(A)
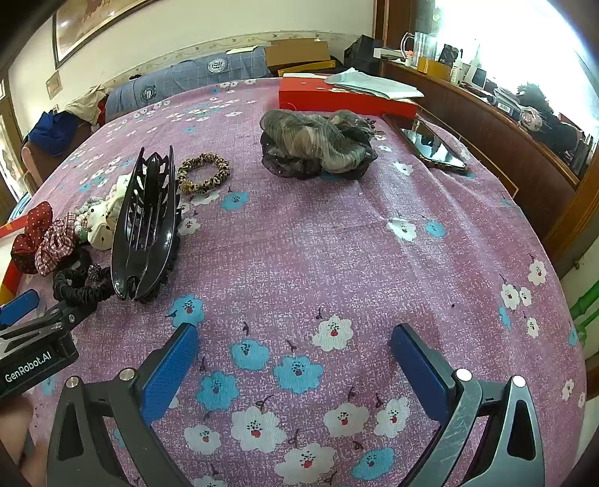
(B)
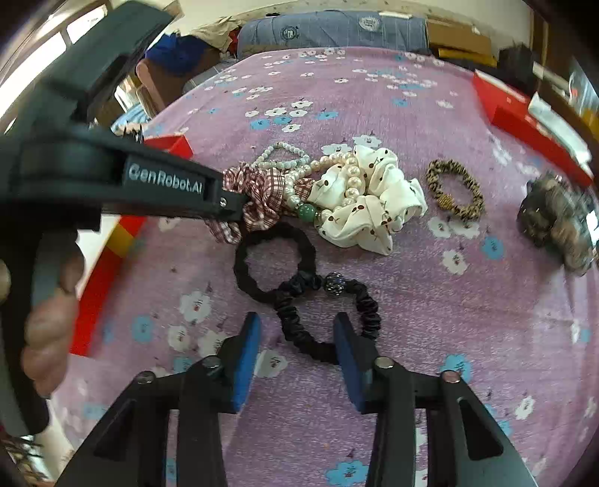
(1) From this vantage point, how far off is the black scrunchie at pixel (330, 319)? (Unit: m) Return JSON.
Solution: {"answer_m": 0.124}
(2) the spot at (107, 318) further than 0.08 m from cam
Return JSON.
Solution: {"answer": true}
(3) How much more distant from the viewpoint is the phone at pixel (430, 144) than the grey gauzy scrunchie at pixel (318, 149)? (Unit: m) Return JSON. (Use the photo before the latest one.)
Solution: {"answer_m": 0.102}
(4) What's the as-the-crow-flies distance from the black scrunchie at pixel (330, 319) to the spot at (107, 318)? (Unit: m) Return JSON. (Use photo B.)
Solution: {"answer_m": 0.187}
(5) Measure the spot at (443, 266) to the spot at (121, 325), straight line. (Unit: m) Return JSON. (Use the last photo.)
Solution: {"answer_m": 0.242}
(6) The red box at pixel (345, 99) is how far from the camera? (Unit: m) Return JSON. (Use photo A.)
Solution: {"answer_m": 0.292}
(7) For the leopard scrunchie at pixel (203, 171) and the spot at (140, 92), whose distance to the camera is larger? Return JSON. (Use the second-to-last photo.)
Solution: {"answer": "spot at (140, 92)"}
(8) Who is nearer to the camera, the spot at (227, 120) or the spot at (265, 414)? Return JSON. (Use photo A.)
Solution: {"answer": "spot at (265, 414)"}
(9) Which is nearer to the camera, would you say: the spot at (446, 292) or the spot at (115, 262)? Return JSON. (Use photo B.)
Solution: {"answer": "spot at (446, 292)"}
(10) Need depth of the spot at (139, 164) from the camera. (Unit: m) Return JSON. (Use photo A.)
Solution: {"answer_m": 0.126}
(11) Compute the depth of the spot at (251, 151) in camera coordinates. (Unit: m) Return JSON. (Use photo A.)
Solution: {"answer_m": 0.224}
